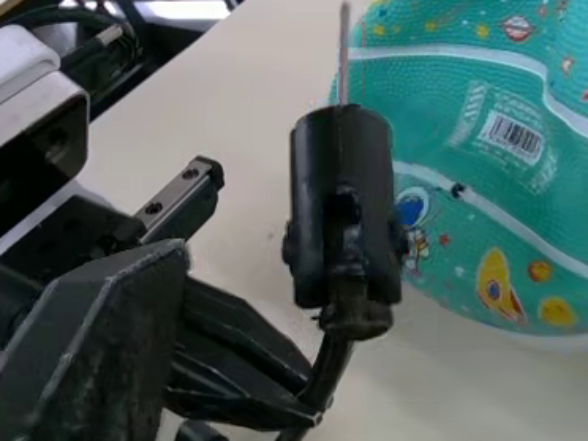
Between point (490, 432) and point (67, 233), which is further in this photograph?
point (490, 432)

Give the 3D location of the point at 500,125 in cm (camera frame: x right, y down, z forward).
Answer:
(7.4, -3.4, 21.5)

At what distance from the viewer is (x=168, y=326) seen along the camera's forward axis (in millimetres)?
93

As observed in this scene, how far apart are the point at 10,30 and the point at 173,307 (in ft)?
0.356

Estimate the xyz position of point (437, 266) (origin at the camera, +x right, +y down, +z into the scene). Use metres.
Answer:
(0.053, 0.017, 0.226)

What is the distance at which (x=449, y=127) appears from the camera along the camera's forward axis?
0.749ft

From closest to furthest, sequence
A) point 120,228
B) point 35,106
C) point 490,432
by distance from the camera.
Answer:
point 35,106 → point 120,228 → point 490,432

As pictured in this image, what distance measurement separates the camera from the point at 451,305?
23.3 cm

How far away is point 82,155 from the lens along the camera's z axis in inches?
7.33

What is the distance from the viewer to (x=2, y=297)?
18.9 cm

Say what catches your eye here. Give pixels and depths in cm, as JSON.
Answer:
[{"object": "ball", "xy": [576, 146], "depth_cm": 18.4}]

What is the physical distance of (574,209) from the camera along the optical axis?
0.627ft

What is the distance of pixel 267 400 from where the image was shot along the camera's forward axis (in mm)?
156

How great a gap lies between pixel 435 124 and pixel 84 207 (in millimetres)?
128

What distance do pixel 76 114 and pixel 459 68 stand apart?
13.4 cm

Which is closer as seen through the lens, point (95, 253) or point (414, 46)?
point (95, 253)

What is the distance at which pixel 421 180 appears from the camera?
23.4 centimetres
